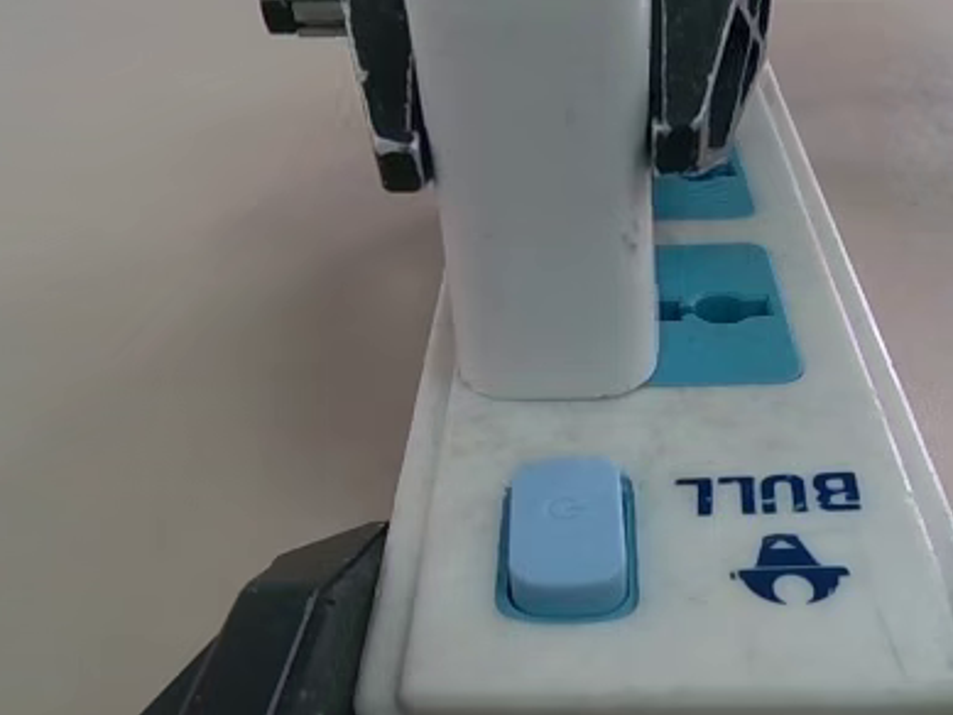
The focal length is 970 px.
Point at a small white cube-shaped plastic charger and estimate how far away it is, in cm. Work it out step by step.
Pixel: (537, 138)
Edges: (433, 147), (646, 146)
Apparent span = sqrt((646 - 433)**2 + (147 - 146)**2) = 213 px
Actual span ~ 1.9 cm
Distance = focal length * actual span / apparent span = 970 * 1.9 / 213 = 8.7 cm
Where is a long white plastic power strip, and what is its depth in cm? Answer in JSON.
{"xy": [768, 530], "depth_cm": 9.1}
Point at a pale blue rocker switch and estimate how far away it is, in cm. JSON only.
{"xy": [562, 539], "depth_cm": 8.7}
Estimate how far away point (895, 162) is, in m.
0.227
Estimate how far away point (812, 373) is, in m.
0.109
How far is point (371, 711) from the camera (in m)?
0.079
